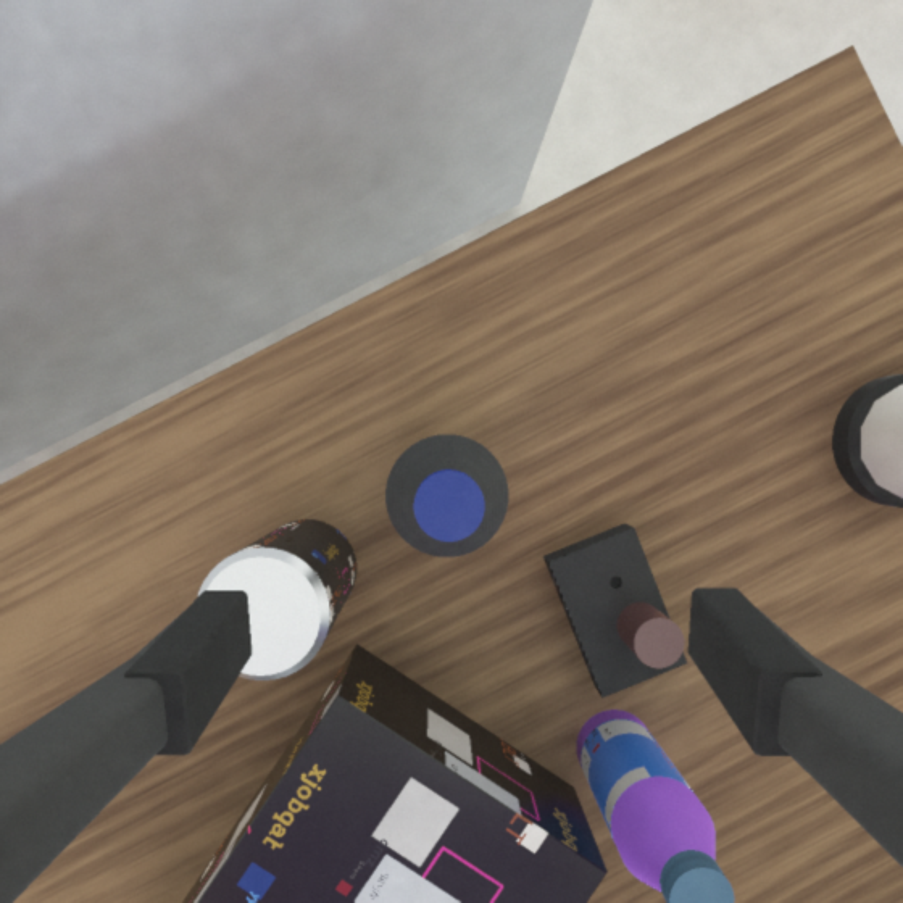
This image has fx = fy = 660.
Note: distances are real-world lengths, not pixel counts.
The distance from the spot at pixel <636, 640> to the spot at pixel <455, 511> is 0.177m.
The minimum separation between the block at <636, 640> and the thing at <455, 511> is 0.053m.
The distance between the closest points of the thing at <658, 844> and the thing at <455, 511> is 0.160m.
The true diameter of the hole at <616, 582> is 0.008m.
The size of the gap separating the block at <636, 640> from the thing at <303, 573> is 0.125m.
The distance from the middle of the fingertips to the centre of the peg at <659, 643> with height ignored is 0.149m.
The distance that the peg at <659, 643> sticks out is 0.037m.
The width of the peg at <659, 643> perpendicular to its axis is 0.030m.
